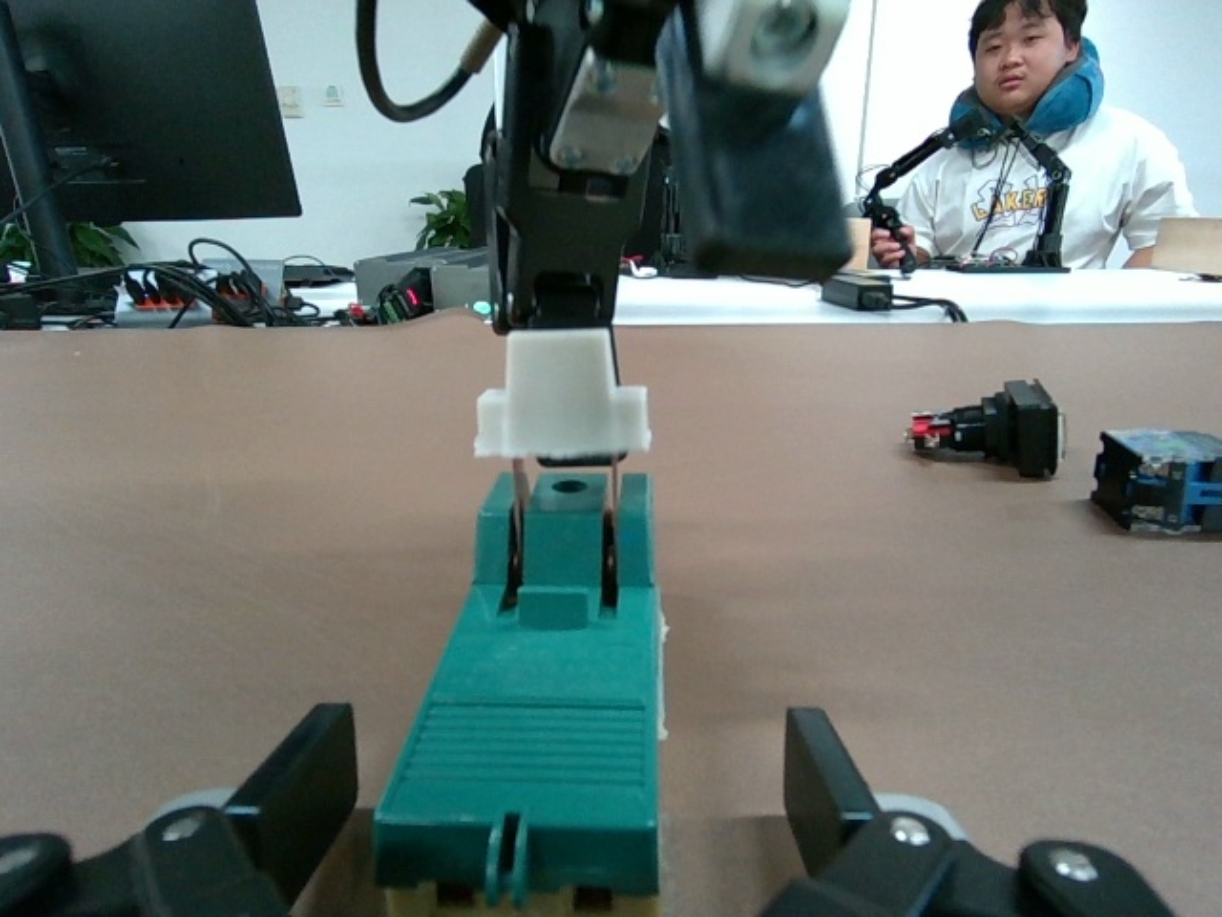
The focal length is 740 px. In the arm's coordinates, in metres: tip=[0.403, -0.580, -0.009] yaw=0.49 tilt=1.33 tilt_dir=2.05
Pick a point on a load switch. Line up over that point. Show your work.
Load switch: pixel (543, 717)
Where the gripper would land: (570, 746)
Error right in the picture ≈ -0.002 m
Error up in the picture ≈ -0.027 m (as if seen from straight overhead; perspective puts the point's pixel above the landing spot)
Picture right, in the arm's axes = (cos(yaw), sin(yaw)) = (cos(0.49), sin(0.49)) = (0.882, 0.471)
Picture up, in the arm's axes = (-sin(yaw), cos(yaw)) = (-0.471, 0.882)
Move = error right * picture right + error up * picture up = -0.002 * (0.882, 0.471) + (-0.027) * (-0.471, 0.882) = (0.011, -0.025) m
Target = tip + move = (0.403, -0.580) + (0.011, -0.025) = (0.414, -0.605) m
Length of the move = sqrt(0.011^2 + (-0.025)^2) = 0.027 m
Lined up before moving (within 0.02 m)? 0.027 >= 0.02, so no
